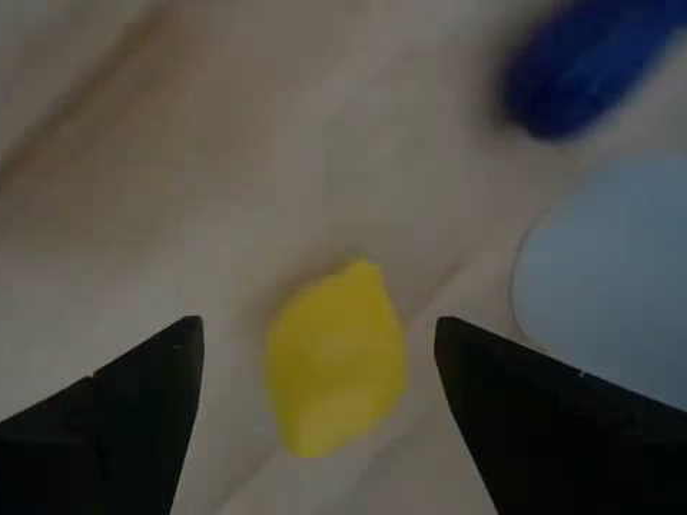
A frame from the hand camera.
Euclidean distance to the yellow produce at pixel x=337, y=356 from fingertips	5.4 centimetres
